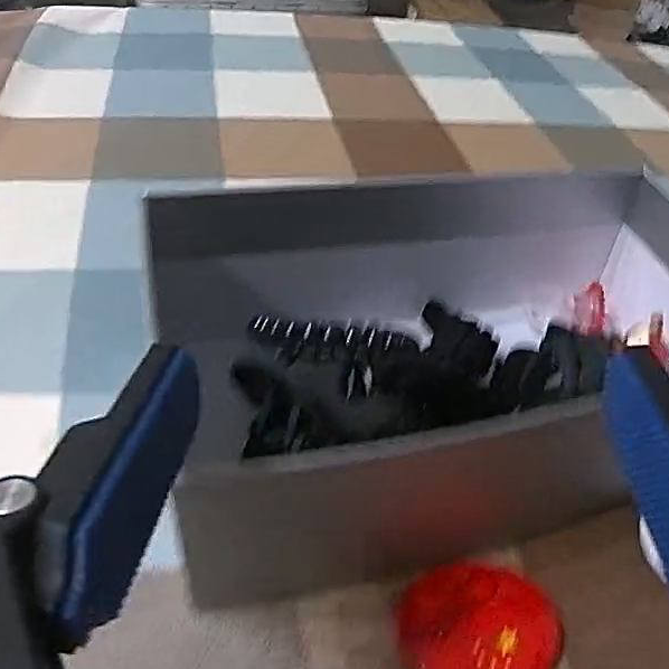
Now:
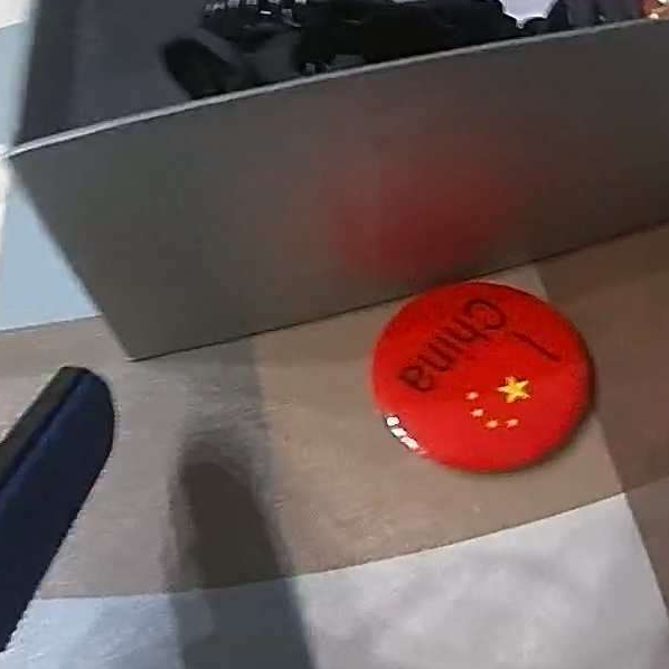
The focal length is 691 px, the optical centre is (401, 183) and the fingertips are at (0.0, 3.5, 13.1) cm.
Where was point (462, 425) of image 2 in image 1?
[467, 668]
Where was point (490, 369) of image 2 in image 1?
[486, 628]
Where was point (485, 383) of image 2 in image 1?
[483, 638]
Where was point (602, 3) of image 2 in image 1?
[580, 349]
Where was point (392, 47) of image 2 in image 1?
[423, 412]
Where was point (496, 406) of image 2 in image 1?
[492, 655]
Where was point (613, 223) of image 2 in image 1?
[575, 515]
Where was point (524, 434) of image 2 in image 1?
out of view
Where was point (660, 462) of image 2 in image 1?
out of view
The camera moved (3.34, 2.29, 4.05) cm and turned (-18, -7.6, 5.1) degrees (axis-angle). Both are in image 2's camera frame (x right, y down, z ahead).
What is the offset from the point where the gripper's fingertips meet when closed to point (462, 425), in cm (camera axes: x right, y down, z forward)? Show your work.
In image 1: (467, 668)
Lens distortion: too large to triangulate
Estimated depth ~ 12.2 cm
Right of the camera ~ 1.1 cm
Down from the camera ~ 4.5 cm
Offset = (right, down, depth) - fingertips = (1.1, 4.5, 12.2) - (0.0, 3.5, 13.1) = (1.1, 1.0, -0.9) cm
Would closing now pinch that exact spot? yes
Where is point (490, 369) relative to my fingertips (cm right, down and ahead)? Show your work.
In image 1: (486, 628)
Lens distortion: too large to triangulate
Estimated depth ~ 13.0 cm
Right of the camera = (x - centre x) * depth / focal length = (490 - 401) * 13.0 / 691 = 1.7 cm
Down from the camera = (y - centre y) * depth / focal length = (369 - 183) * 13.0 / 691 = 3.5 cm
Offset = (right, down, depth) - fingertips = (1.7, 3.5, 13.0) - (0.0, 3.5, 13.1) = (1.7, 0.0, -0.1) cm
Would closing now pinch that exact spot? yes
